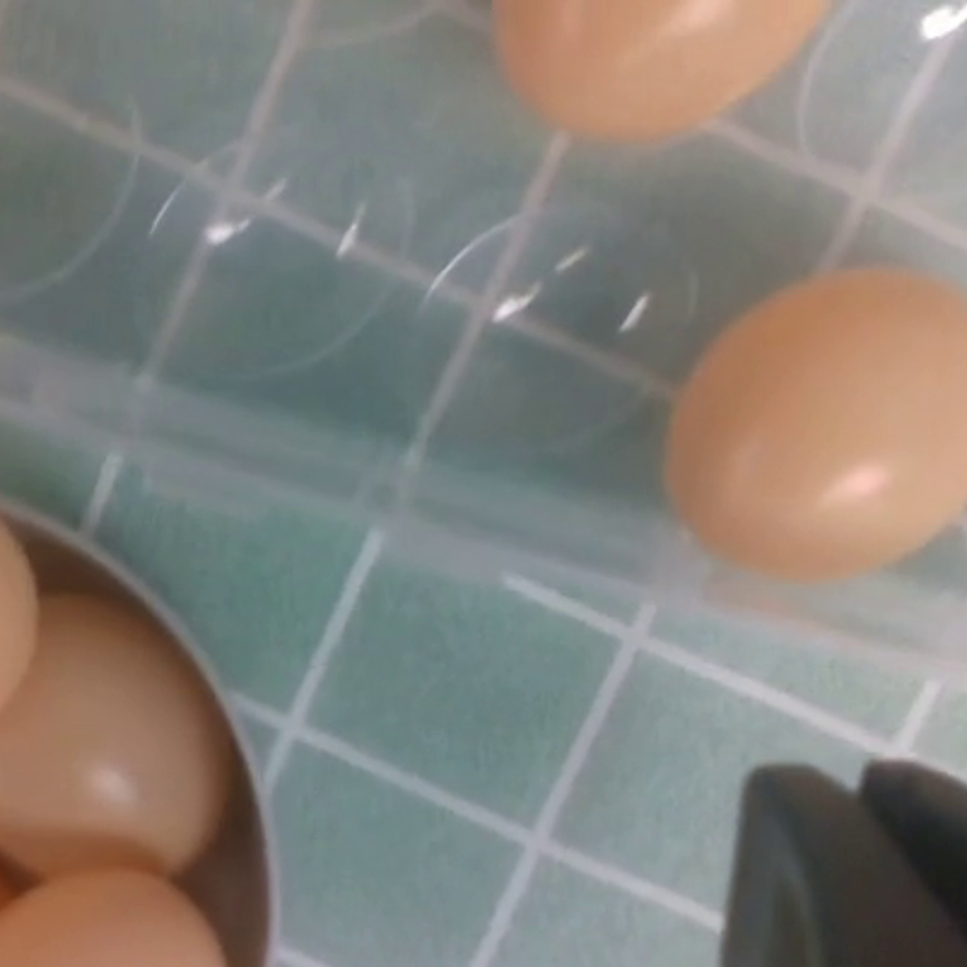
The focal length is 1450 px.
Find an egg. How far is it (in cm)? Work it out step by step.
Location: (842, 423)
Endpoints: (753, 309), (927, 541)
Size in pixels = √((927 − 753)² + (541 − 309)²) = 290 px
Actual size ≈ 4.0 cm
Depth = focal length × actual size ÷ size in pixels = 1450 × 4.0 ÷ 290 = 20.0 cm
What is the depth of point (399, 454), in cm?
25.1
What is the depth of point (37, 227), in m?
0.252
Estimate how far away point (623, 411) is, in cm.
24.5
